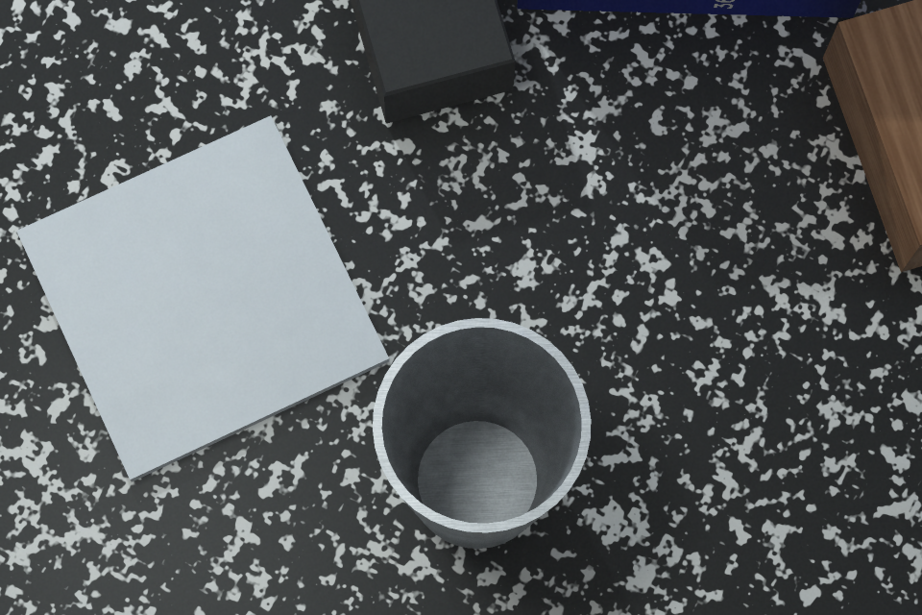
What distance separates the surface at <726, 468> from the camera? Use mm. Answer in JSON.
Answer:
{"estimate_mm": 883}
How far off is the cup at <481, 430> from whoever took this picture? Use mm. Answer in JSON.
Answer:
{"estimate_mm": 881}
Estimate depth: the tile at <202, 298>. Use mm. Answer in JSON.
Answer:
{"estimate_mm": 891}
The surface at <417, 506> or the surface at <585, 74>: which one is nearer the camera? Answer in JSON.
Answer:
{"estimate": "surface at <417, 506>"}
depth from camera for the surface at <841, 601>
Use mm. Answer in JSON.
Answer:
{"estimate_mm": 871}
How far is the surface at <333, 594> from where the picture was taken? Use mm. Answer in JSON.
Answer:
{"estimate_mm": 870}
distance from the cup at <481, 430> to the tile at <202, 298>? Use mm. Answer in JSON.
Answer:
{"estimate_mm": 113}
